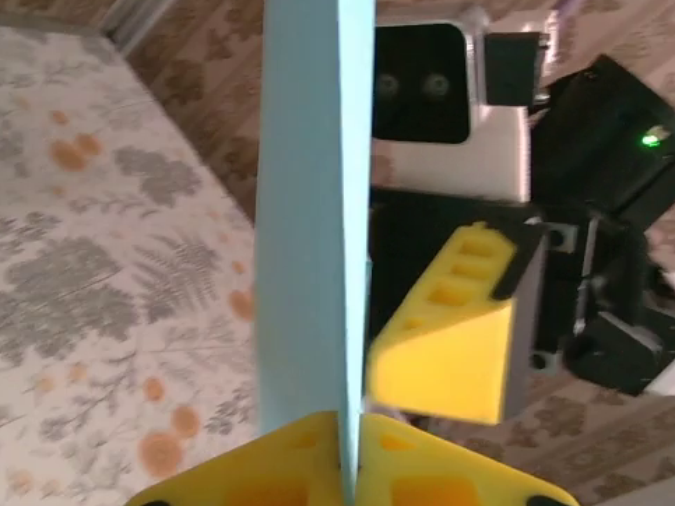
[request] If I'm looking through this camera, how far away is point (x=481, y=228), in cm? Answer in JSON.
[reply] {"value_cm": 17.0}
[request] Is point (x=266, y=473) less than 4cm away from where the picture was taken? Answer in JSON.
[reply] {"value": false}
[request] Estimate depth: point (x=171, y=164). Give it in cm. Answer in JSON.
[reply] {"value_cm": 67.5}
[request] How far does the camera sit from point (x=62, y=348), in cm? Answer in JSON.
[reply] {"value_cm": 41.5}
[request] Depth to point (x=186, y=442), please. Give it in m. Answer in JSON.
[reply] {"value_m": 0.455}
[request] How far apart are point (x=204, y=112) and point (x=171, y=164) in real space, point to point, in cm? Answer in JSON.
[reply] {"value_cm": 15.4}
